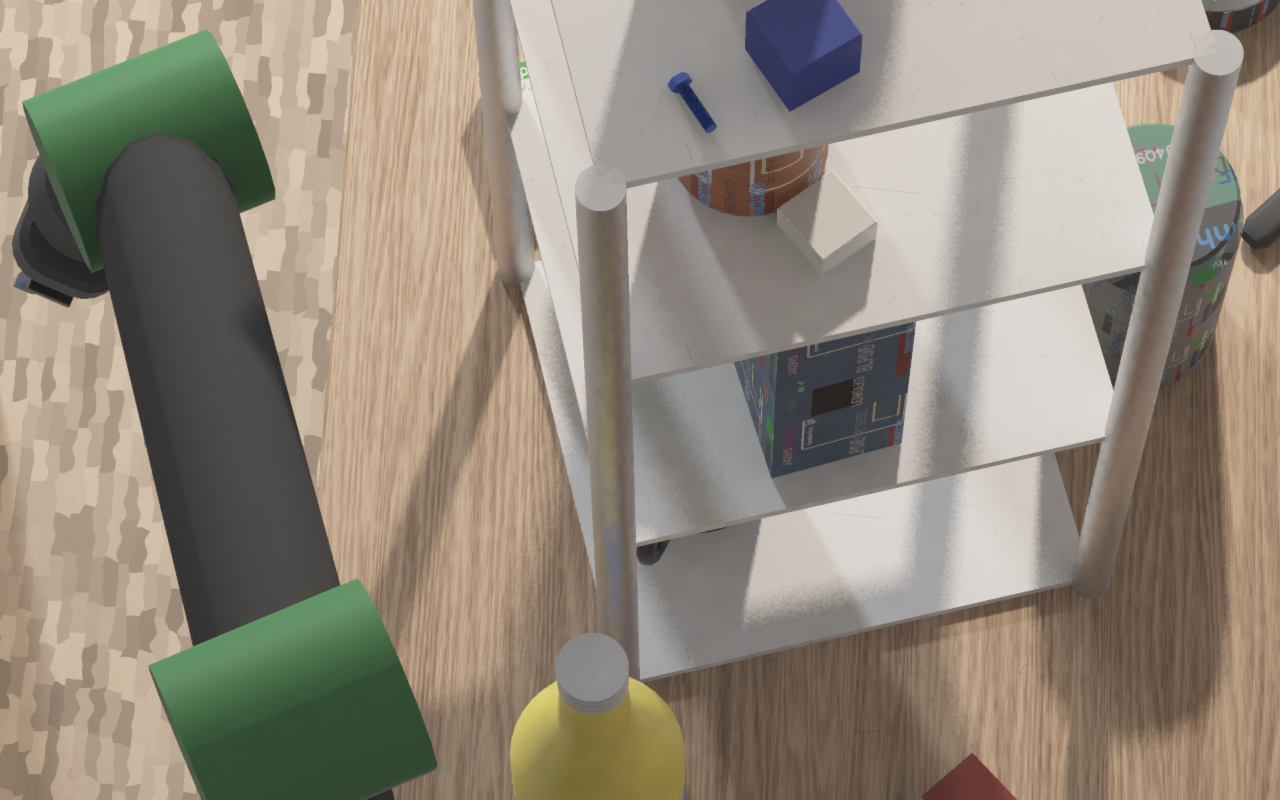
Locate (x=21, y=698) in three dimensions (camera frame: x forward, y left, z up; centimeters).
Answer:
(297.4, 41.4, -20.0)

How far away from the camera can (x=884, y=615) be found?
2.15 m

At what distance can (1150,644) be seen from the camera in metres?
2.15

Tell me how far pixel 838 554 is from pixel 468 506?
183 millimetres

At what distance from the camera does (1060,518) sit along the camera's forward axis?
2166 mm

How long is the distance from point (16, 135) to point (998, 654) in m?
1.21

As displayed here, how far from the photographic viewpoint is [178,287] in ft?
5.65

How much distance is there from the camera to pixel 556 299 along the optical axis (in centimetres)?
201.1

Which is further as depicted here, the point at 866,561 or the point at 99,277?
the point at 866,561

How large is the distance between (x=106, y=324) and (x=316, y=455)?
0.18m

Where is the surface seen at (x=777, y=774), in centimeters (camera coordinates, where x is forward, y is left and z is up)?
(212.3, -6.6, -17.9)

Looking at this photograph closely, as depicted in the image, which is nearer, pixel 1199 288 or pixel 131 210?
pixel 131 210

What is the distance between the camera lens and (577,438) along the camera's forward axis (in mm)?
2185

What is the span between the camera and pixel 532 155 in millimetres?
2039

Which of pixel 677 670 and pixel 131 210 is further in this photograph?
pixel 677 670

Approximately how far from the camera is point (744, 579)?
7.073ft

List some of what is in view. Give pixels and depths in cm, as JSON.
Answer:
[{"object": "block", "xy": [802, 47], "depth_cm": 160.9}]

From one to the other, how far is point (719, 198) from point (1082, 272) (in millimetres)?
151
